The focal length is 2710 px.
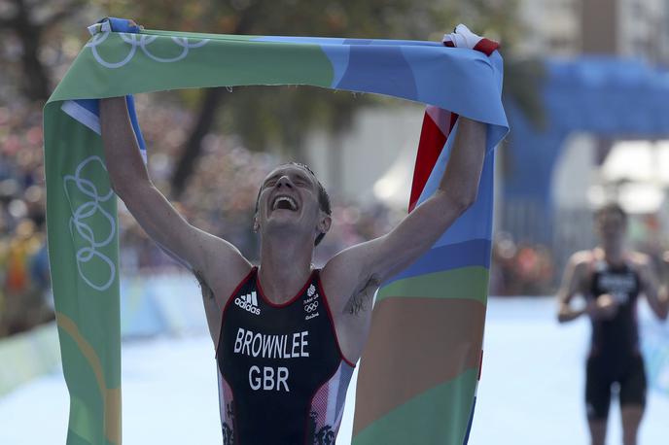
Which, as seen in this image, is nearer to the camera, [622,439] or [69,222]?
[69,222]

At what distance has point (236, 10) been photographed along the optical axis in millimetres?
50125

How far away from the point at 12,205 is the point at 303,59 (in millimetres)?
30801

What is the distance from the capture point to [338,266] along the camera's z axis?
31.6ft

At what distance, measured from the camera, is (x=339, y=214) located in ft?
212

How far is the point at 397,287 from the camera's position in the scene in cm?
1133

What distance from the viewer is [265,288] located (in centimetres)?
958

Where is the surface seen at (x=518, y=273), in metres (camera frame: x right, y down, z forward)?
(4.05, 1.12, 59.69)

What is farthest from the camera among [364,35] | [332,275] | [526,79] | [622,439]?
[526,79]

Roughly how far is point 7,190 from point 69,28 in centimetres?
1349

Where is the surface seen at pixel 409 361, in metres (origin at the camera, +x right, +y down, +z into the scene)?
(0.30, 0.56, 10.97)

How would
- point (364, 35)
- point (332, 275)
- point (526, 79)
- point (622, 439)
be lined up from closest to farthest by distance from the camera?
point (332, 275)
point (622, 439)
point (364, 35)
point (526, 79)

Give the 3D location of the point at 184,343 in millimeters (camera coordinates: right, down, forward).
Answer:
(-2162, 1742, 39062)

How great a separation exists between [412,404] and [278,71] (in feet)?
5.18

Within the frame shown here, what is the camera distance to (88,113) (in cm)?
1019

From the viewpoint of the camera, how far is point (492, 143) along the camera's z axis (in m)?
10.1

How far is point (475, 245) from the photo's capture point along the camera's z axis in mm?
11023

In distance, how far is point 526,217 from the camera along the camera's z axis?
2788 inches

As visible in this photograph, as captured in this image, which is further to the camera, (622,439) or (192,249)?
(622,439)

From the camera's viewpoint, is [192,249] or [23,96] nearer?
[192,249]

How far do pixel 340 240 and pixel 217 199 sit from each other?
4.63 metres

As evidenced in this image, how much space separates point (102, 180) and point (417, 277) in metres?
1.41

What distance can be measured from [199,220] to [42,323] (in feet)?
56.8
